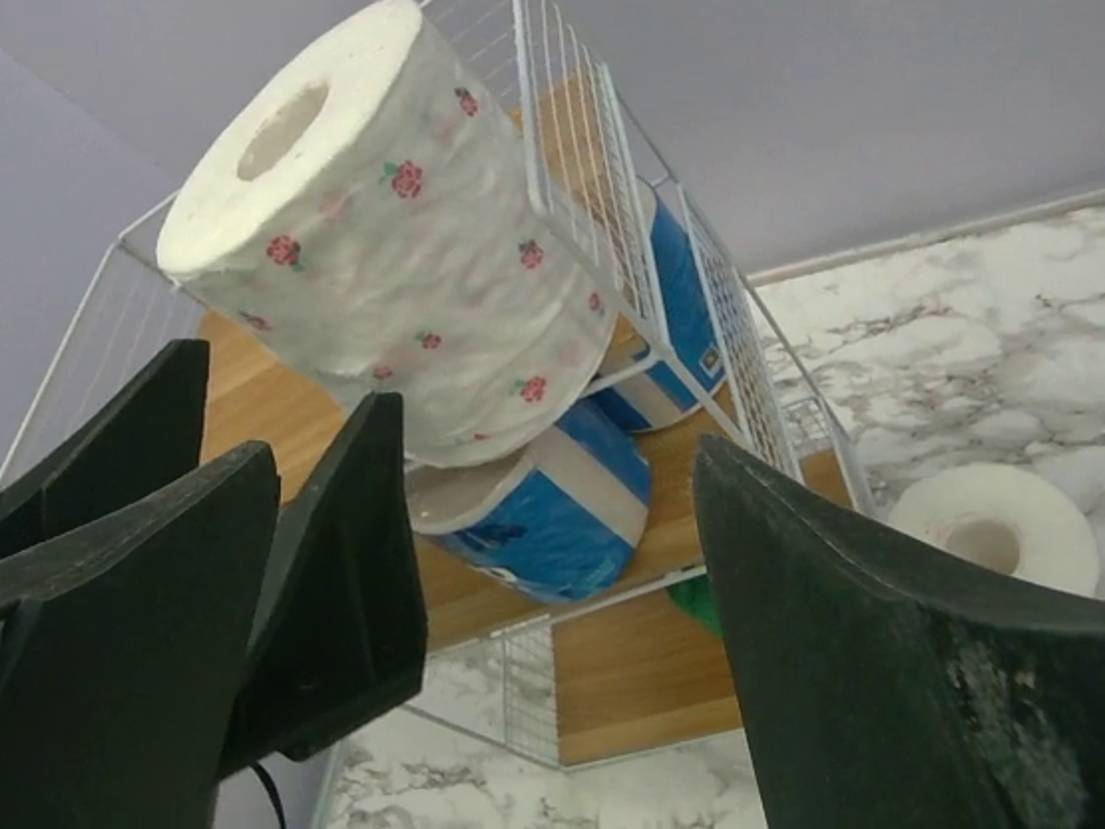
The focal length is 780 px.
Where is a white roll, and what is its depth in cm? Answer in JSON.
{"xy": [355, 220], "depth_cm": 20.2}
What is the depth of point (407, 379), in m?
0.235
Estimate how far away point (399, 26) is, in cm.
21.6
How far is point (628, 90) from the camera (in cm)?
65.5
